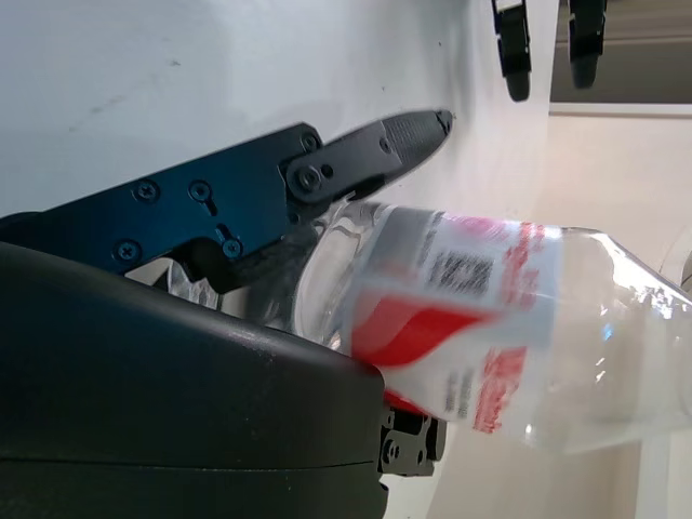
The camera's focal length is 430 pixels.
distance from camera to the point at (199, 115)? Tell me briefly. The point at (199, 115) is at a depth of 13.8cm.
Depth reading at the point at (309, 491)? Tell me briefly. The camera depth at the point at (309, 491) is 7.4cm.
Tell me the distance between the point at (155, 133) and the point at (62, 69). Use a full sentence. From the point at (155, 133) to the point at (62, 69) it is 2.9cm.
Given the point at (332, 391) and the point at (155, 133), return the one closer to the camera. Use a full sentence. From the camera's viewpoint, the closer of the point at (332, 391) and the point at (155, 133) is the point at (332, 391).
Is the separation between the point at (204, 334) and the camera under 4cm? no
